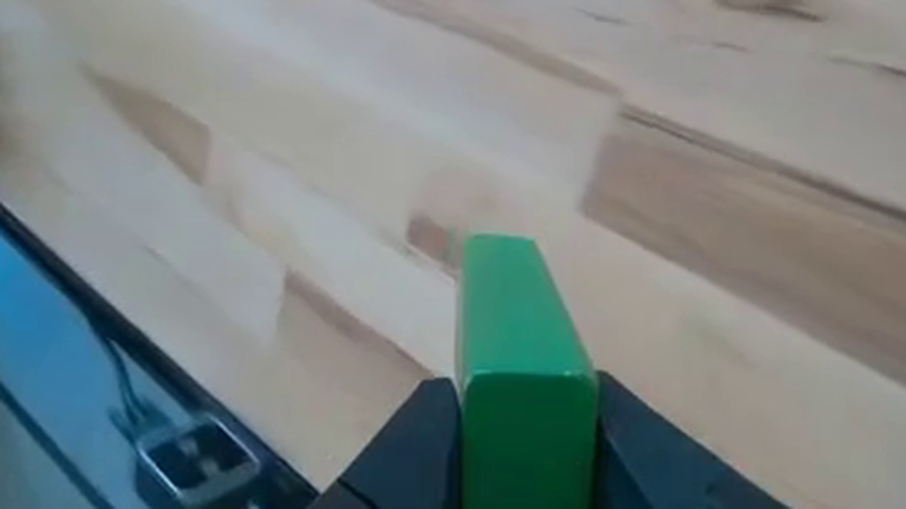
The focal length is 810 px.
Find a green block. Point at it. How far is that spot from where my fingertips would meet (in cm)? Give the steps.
Where the fingertips would meet: at (510, 412), depth: about 10.9 cm
Green block: at (524, 400), depth: about 8.8 cm
Forward = object depth - fingertip depth = 8.8 - 10.9 = -2.1 cm
Right of the fingertips: about -0.1 cm
Down from the fingertips: about -0.5 cm
Total distance = sqrt(forward^2 + right^2 + down^2) = sqrt((-2.1)^2 + (-0.1)^2 + (-0.5)^2) = 2.2 cm
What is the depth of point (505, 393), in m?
0.09
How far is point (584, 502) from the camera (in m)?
0.09
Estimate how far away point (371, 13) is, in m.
0.31
